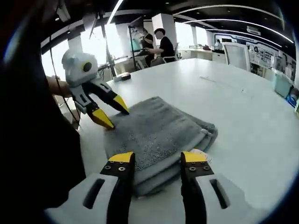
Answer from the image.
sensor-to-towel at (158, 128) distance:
17 cm
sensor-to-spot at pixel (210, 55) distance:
220 cm
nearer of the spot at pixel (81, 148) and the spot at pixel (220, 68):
The spot at pixel (81, 148)
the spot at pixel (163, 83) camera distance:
43 cm
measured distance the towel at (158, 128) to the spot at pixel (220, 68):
74 cm
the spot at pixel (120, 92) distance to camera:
43 cm
